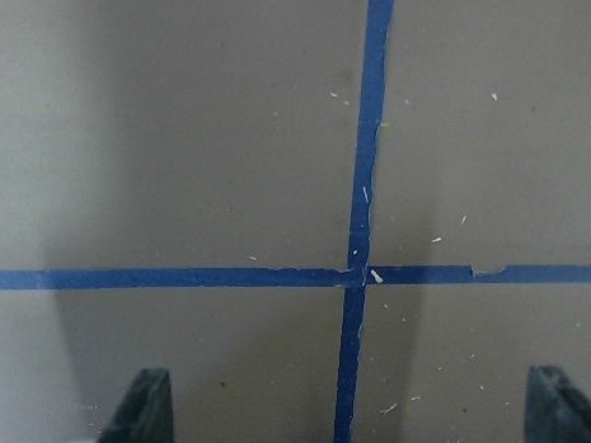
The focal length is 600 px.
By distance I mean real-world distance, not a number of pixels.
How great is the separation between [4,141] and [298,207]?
0.121 metres

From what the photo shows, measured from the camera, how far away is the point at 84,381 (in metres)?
0.288

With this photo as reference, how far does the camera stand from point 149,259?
26.4 cm

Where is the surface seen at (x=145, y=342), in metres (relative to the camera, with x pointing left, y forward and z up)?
(0.071, 0.281, -0.057)

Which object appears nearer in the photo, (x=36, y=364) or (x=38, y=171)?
(x=38, y=171)

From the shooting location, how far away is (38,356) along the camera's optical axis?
0.920 feet

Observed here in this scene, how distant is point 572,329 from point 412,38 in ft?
0.550

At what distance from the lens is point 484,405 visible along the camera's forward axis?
310mm

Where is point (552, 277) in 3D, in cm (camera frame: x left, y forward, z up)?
(-12.2, 28.1, -2.7)

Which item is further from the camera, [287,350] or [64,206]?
[287,350]

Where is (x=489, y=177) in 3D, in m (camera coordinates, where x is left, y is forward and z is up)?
(-0.085, 0.258, 0.019)

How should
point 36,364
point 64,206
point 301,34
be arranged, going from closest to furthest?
point 301,34 → point 64,206 → point 36,364

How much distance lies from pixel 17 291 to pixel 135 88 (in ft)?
0.356

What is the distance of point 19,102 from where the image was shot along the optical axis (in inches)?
9.19

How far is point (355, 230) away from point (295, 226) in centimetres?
2.7

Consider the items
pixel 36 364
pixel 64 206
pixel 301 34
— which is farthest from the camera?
pixel 36 364

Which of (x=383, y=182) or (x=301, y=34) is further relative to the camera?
(x=383, y=182)

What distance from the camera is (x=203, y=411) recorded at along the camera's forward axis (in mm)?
300

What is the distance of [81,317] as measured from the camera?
0.898 feet

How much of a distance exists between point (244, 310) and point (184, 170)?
0.072 metres

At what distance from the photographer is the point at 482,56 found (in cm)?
23.7

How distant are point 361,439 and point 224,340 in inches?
3.78

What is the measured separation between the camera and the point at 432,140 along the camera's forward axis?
25.0cm
